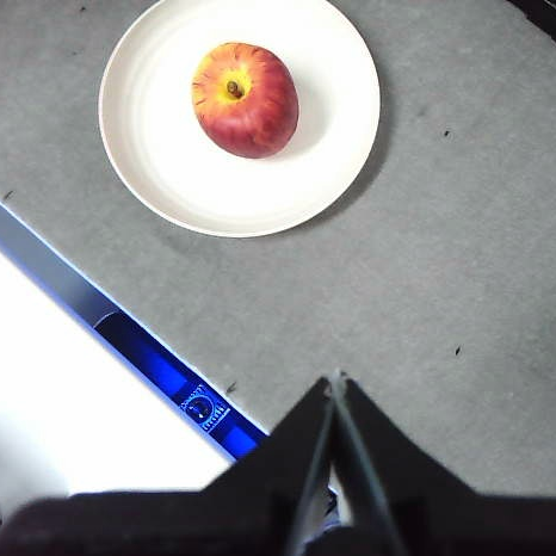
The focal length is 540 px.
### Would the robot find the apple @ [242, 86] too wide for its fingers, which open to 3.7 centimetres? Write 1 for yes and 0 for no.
1

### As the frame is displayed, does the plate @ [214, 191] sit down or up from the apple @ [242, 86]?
down

